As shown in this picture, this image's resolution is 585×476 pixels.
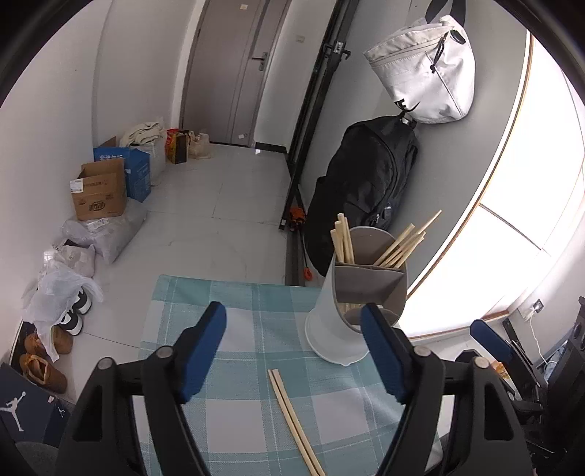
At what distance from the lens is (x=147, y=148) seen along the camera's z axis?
106.6cm

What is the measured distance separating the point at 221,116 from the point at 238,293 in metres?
2.37

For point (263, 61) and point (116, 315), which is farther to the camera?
point (263, 61)

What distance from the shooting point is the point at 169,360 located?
0.212 ft

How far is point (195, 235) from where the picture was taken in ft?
3.50

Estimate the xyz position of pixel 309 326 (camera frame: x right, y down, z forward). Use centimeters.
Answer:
(2.7, 11.5, 32.7)

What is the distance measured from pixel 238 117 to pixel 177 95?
29.40 inches

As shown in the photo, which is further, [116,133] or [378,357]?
[116,133]

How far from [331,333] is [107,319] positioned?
0.82 m

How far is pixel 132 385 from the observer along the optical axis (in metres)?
0.05

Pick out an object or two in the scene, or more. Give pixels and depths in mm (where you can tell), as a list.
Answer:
- pale grey bag (424, 73)
- teal checked tablecloth (241, 414): 226 mm
- black backpack (362, 190): 479 mm

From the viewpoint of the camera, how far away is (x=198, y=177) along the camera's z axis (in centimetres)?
152.9

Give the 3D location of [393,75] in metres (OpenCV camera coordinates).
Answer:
(0.194, -0.335, 0.302)

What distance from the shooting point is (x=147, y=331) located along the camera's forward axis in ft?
0.88

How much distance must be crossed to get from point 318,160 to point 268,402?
1260 millimetres

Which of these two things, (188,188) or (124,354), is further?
(188,188)

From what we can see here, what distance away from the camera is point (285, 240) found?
121.6cm

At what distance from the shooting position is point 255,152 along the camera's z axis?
7.297ft
